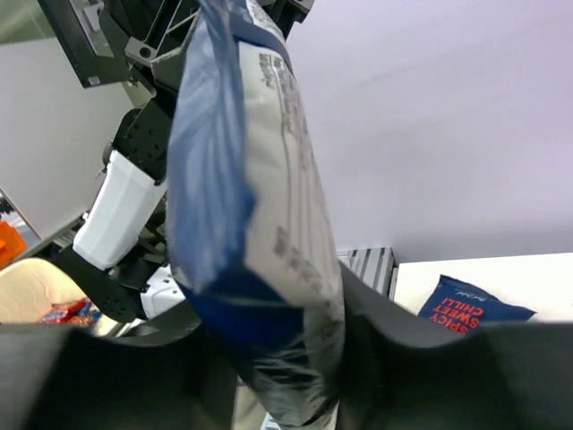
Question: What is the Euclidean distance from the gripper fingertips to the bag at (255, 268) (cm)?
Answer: Roughly 9.1 centimeters

